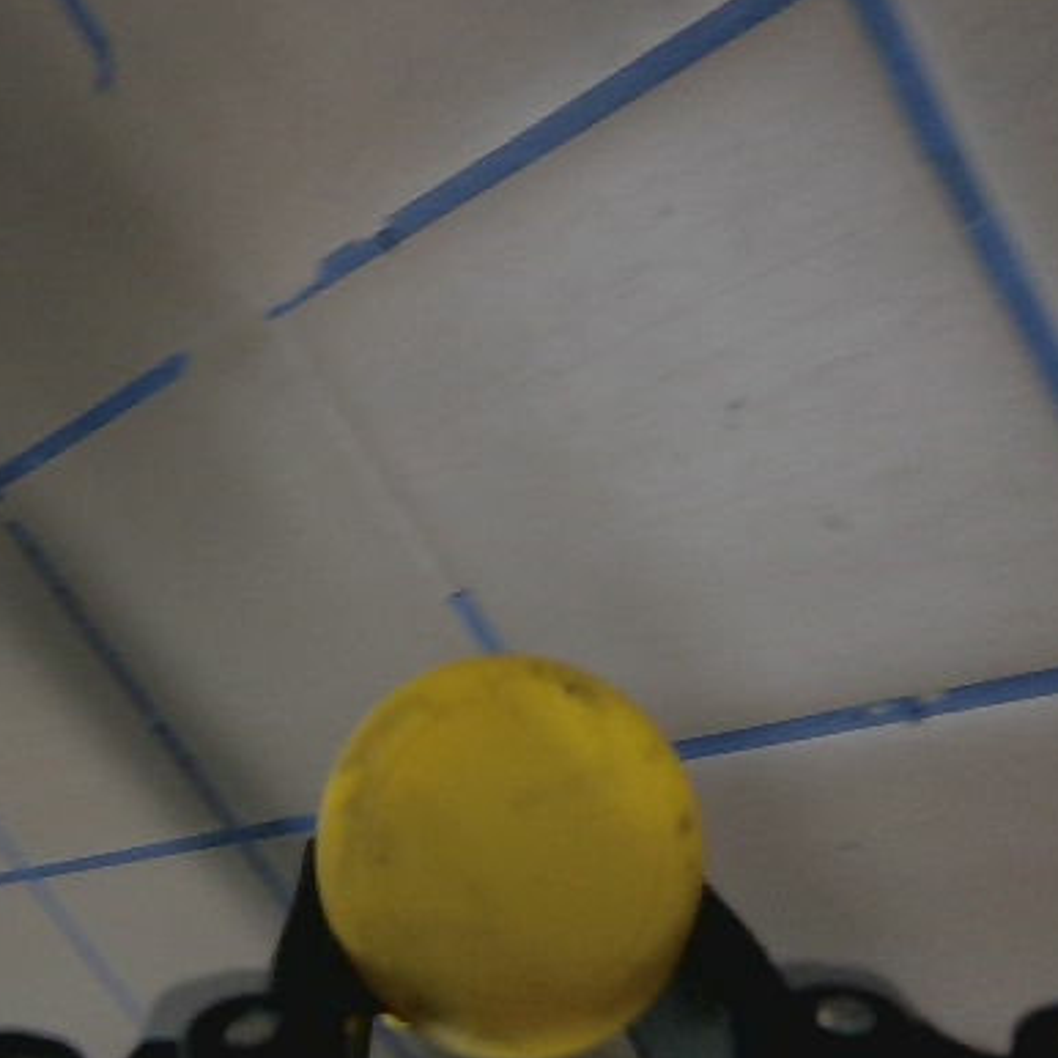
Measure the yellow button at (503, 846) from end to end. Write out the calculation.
Real size ≈ 4.0 cm
Edges: (383, 706), (644, 1010)
Size in pixels = √((644 - 383)² + (1010 - 706)²) = 401 px
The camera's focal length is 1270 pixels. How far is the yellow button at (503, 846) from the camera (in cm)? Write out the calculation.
Depth = focal length × real size / size in pixels = 1270 × 4.0 / 401 = 12.7 cm
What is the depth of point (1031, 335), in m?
0.356
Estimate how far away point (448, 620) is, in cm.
51.0
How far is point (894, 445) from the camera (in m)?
0.392
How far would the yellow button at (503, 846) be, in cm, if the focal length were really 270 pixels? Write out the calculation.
Depth = focal length × real size / size in pixels = 270 × 4.0 / 401 = 2.7 cm
